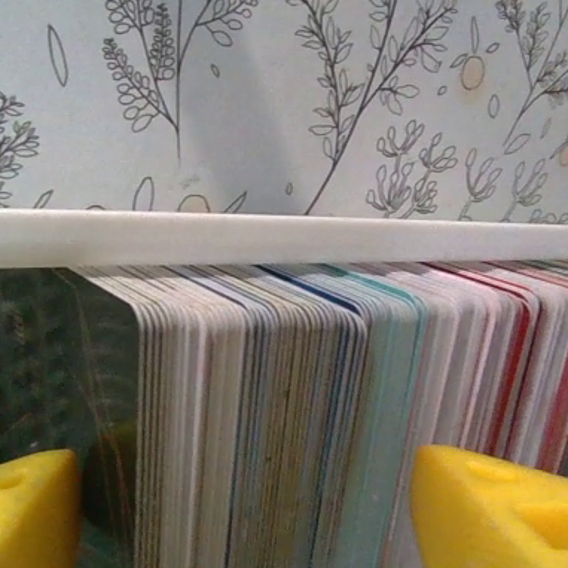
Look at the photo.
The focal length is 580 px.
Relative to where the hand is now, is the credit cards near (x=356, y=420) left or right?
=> Right.
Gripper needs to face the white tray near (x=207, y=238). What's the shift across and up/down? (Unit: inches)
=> Left 0.2 inches, up 1.4 inches.
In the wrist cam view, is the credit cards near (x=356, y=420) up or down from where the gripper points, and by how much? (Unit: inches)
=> Up 0.3 inches.
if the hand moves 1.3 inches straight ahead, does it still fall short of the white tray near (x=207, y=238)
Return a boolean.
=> False
